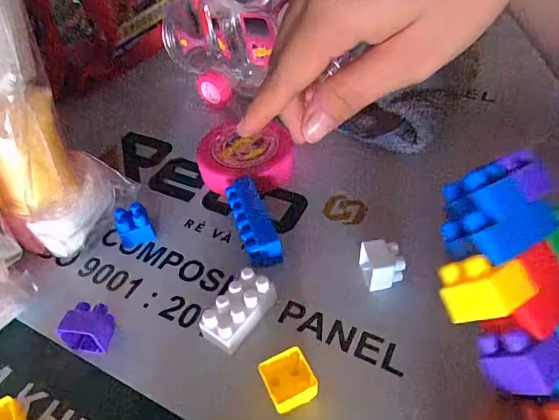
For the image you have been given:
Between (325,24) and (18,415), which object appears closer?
(325,24)

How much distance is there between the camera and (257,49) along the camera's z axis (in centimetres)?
31.3

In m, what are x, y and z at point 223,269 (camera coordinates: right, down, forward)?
(-0.032, 0.034, 0.250)

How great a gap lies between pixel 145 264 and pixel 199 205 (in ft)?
0.173

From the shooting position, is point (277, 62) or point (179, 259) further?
point (179, 259)

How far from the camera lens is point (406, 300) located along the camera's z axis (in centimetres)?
22.4

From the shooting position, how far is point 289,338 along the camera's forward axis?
0.219 metres

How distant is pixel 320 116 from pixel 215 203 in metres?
0.124

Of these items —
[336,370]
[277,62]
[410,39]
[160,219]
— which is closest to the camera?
[410,39]

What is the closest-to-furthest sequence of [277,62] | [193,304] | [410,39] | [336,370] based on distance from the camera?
[410,39], [277,62], [336,370], [193,304]

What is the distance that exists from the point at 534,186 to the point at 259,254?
13.7cm

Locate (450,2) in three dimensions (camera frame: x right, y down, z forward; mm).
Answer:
(60, -72, 151)

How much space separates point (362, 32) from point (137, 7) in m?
0.356

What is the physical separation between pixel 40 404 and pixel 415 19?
23.2 cm

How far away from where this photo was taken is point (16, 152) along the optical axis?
0.210 m

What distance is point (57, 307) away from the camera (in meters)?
0.240

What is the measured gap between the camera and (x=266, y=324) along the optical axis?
0.738 ft

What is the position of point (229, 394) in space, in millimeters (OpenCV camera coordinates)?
(-24, 86, 203)

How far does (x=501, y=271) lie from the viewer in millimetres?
136

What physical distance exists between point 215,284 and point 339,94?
0.416 feet

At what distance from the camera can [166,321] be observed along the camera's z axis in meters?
0.230

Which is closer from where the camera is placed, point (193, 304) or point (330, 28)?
point (330, 28)

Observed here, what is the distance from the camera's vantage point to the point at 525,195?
0.155m
